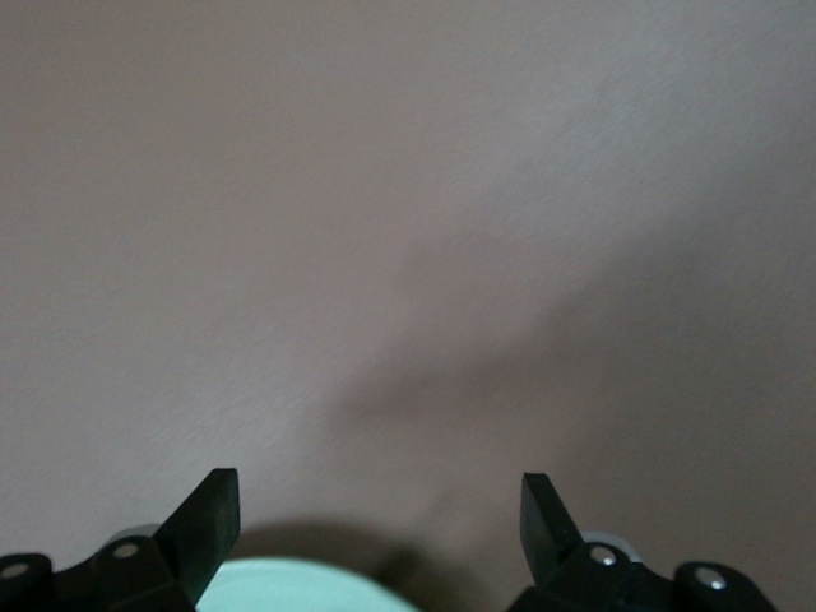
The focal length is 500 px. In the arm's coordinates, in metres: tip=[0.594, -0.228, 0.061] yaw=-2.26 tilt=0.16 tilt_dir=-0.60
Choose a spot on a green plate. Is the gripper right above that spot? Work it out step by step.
Green plate: at (247, 585)
Spot straight below the gripper: (392, 455)
Error right in the image ≈ -0.066 m
Error up in the image ≈ -0.054 m
Image right, in the arm's axes = (cos(yaw), sin(yaw)) = (cos(-2.26), sin(-2.26)) = (-0.636, -0.772)
Image up, in the arm's axes = (-sin(yaw), cos(yaw)) = (0.772, -0.636)
Move = error right × image right + error up × image up = -0.066 × (-0.636, -0.772) + (-0.054) × (0.772, -0.636) = (0.000, 0.085) m
Goal = tip + move = (0.594, -0.228) + (0.000, 0.085) = (0.594, -0.143) m
Distance to move = √(0.000² + 0.085²) = 0.085 m
Lined up (within 0.02 m)? 0.085 ≥ 0.02, so no
